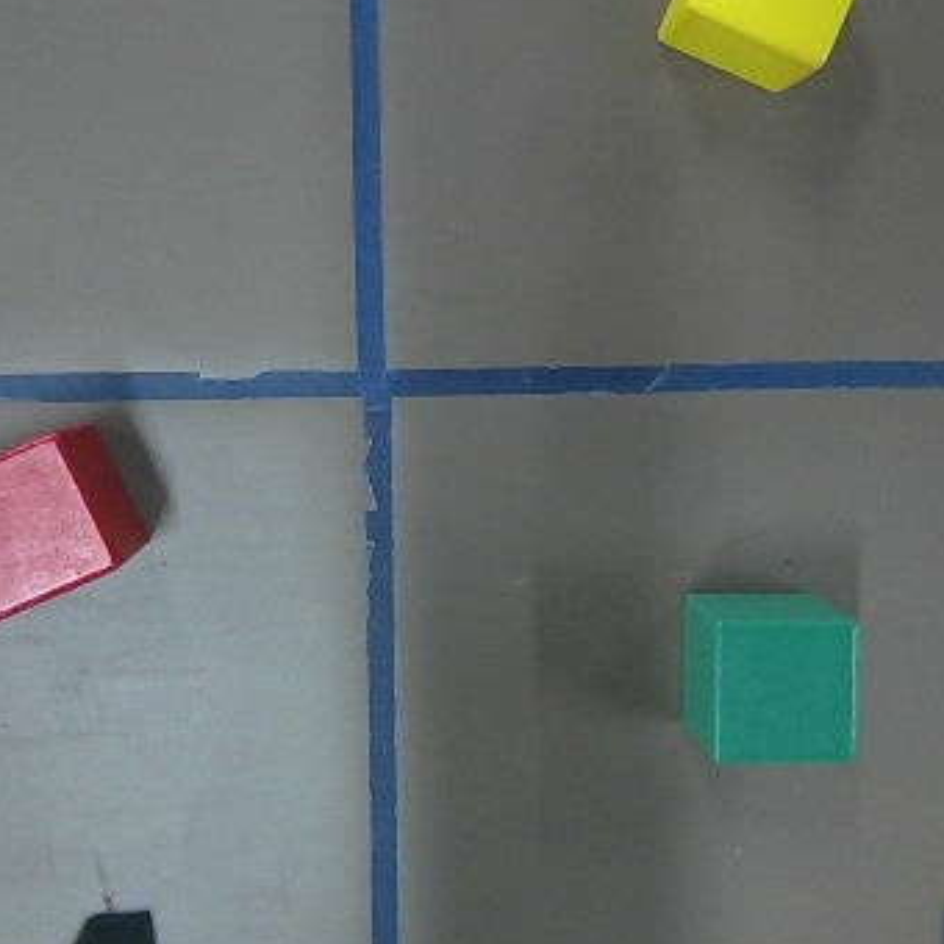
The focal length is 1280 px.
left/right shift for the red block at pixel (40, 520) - 5.6 inches left.
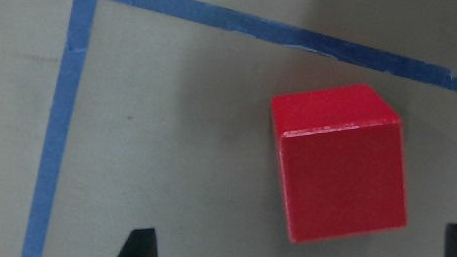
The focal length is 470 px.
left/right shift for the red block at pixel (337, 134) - 0.6 inches right.
